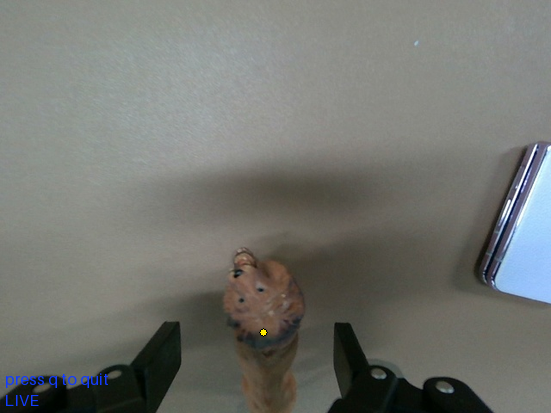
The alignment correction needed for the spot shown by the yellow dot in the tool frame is zero centimetres to the right and two centimetres up.
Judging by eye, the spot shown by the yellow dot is twelve centimetres from the camera.
